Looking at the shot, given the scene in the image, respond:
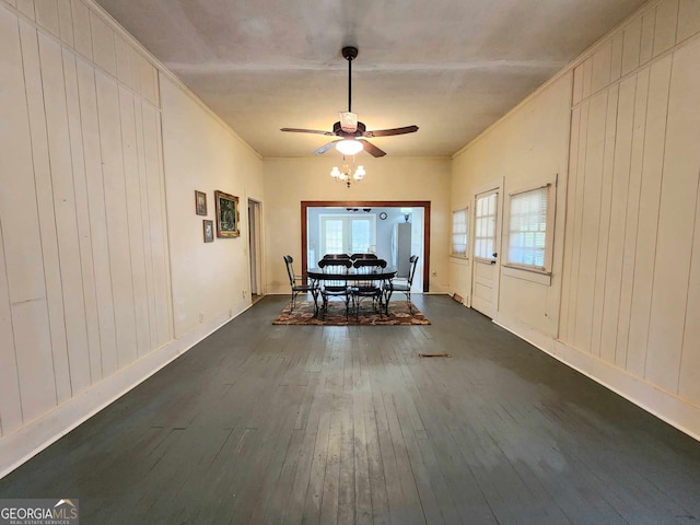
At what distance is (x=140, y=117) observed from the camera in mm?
2658

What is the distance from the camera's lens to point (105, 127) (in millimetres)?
2271

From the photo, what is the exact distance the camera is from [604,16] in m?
2.27

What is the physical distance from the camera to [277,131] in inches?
189

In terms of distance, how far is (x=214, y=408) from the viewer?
2193 mm

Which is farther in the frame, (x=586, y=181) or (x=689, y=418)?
(x=586, y=181)

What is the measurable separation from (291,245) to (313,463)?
5204 mm

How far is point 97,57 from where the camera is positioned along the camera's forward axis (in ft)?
7.25

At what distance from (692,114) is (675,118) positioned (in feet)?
0.33

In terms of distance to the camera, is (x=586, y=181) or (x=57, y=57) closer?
(x=57, y=57)

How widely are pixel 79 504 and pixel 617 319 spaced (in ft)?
11.6

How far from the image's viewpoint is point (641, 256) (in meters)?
2.21

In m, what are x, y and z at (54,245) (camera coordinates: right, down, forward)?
(-1.77, -0.10, 1.85)

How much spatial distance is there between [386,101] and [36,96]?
309cm

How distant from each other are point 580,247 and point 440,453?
2262mm

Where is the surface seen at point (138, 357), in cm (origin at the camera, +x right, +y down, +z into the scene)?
(-176, 79, 258)

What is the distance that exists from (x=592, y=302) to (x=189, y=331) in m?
3.94

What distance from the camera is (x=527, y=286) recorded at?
3666 mm

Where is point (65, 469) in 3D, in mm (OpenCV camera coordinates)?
(-1469, 1068, 1600)

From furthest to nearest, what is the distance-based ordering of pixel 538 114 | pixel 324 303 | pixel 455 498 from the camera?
pixel 324 303 → pixel 538 114 → pixel 455 498

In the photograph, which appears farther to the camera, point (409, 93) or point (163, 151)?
point (409, 93)

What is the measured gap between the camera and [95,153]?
2.17 meters

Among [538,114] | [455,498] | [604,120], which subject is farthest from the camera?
[538,114]
